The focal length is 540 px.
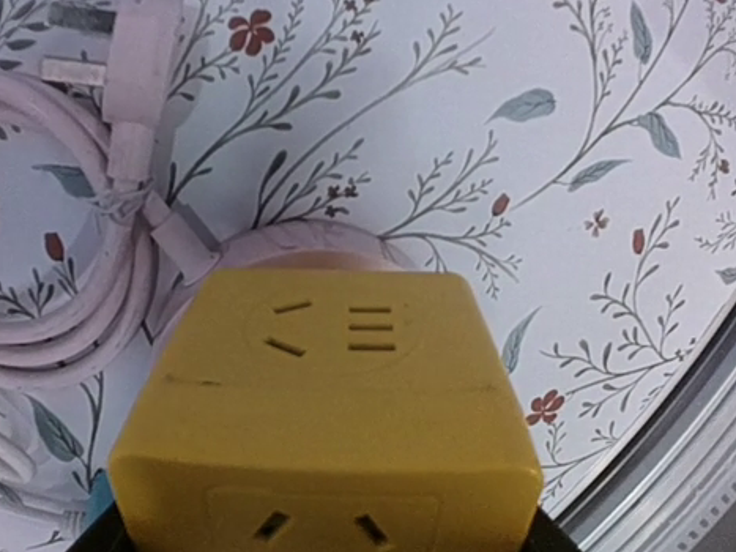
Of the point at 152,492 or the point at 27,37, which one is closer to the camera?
the point at 152,492

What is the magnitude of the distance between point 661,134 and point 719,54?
0.052m

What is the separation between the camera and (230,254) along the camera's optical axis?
157mm

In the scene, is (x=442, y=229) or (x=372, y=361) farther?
(x=442, y=229)

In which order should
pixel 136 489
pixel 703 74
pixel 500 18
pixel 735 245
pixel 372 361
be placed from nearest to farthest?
pixel 136 489
pixel 372 361
pixel 500 18
pixel 703 74
pixel 735 245

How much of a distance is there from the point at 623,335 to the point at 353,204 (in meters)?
0.136

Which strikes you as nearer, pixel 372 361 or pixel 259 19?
pixel 372 361

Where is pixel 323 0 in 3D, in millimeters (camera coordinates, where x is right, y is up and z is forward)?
(-12, 82, 145)

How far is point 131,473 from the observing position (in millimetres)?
62

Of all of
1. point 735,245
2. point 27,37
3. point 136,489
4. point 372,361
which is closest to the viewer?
point 136,489

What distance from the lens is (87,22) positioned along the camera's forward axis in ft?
0.424

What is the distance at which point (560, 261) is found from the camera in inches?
7.70

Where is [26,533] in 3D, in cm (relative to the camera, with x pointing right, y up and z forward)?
(-14.2, -11.5, 18.1)

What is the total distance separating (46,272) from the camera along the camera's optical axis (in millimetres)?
150

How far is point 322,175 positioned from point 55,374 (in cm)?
11.3

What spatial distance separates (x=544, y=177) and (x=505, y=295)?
45 millimetres

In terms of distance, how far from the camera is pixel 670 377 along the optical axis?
0.238 meters

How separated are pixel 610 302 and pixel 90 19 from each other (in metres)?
0.216

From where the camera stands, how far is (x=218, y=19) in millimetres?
139

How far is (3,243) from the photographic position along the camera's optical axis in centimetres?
14.4

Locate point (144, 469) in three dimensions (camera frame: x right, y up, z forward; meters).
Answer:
(-0.028, -0.025, 0.062)

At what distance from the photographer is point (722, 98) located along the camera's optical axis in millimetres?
194

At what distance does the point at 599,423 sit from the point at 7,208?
0.256m
